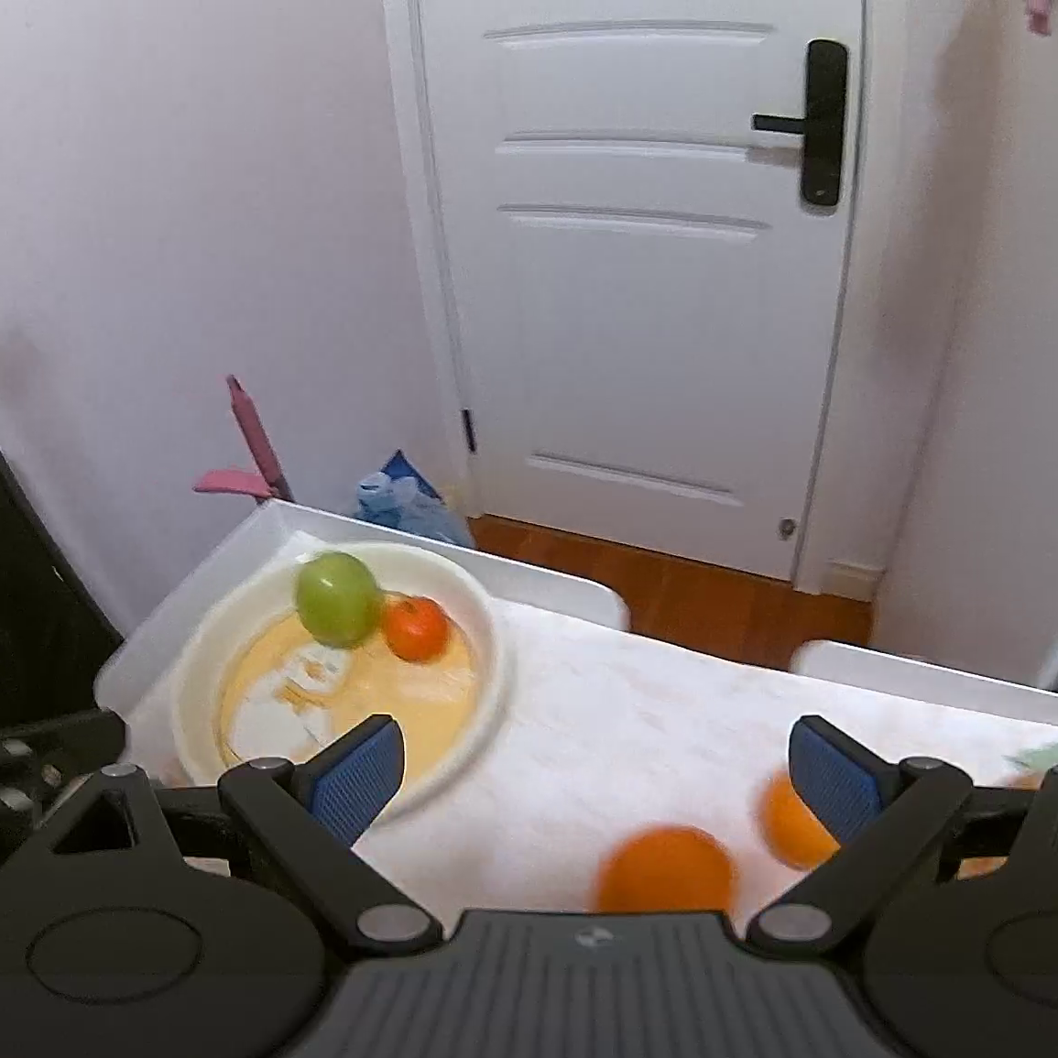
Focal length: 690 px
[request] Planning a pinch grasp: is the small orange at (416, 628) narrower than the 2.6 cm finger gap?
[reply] Nope.
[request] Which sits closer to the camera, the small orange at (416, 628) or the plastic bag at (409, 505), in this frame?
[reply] The small orange.
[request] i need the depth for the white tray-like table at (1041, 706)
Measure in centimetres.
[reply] 32.2 cm.
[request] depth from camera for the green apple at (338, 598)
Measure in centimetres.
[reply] 37.8 cm.
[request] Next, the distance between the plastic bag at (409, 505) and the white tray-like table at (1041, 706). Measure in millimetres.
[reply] 921 mm.
